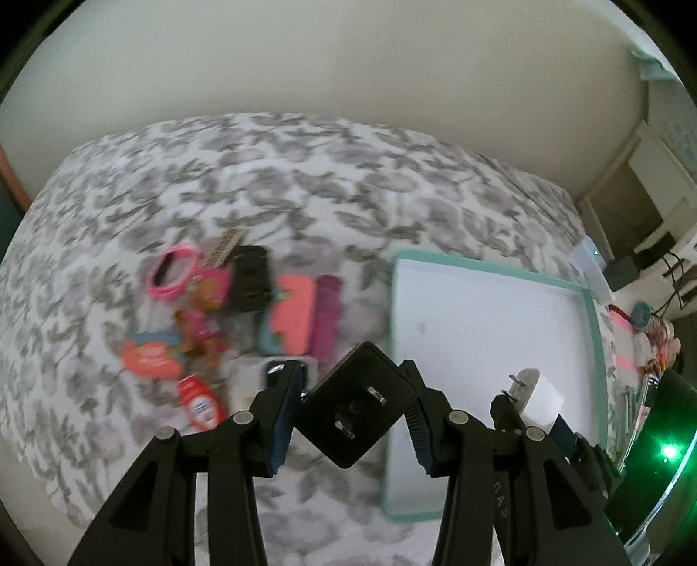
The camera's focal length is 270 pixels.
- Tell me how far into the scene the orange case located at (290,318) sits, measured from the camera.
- It's about 21 cm away.
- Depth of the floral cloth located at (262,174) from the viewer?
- Maybe 30 cm.
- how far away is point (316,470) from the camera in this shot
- Roughly 18 cm from the viewpoint.
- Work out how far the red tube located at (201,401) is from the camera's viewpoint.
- Approximately 18 cm.
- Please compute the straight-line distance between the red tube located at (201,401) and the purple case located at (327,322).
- The distance is about 13 cm.
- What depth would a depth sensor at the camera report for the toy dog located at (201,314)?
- Maybe 20 cm.
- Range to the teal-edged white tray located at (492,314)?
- Around 25 cm.
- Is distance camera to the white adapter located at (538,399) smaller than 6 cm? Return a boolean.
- false
